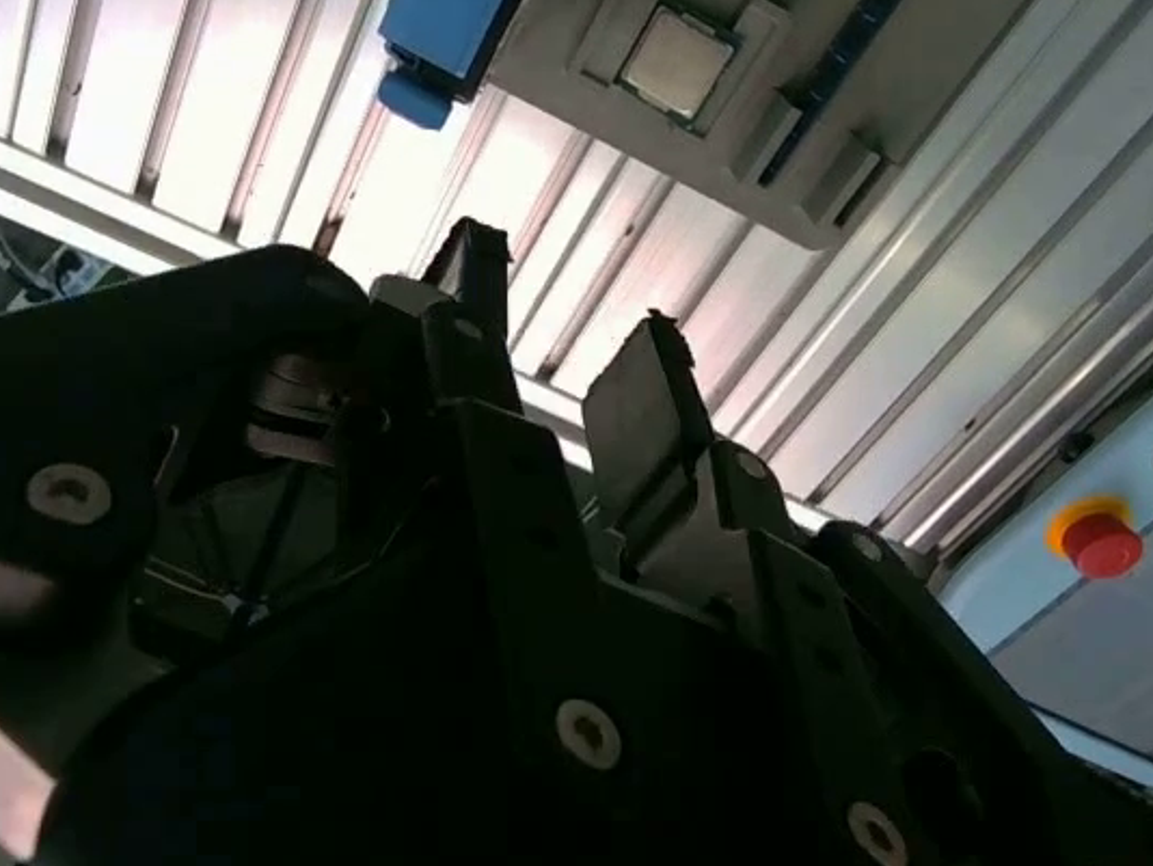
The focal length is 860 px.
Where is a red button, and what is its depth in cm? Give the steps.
Location: (1100, 543)
Endpoints: (1102, 515), (1102, 577)
Size in the image = 577 − 515 = 62 px
Real size ≈ 2.9 cm
Distance from the camera = focal length × real size / size in the image = 860 × 2.9 / 62 = 40.2 cm
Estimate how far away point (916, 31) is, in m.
0.318
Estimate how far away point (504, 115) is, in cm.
35.2
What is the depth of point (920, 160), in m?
0.353
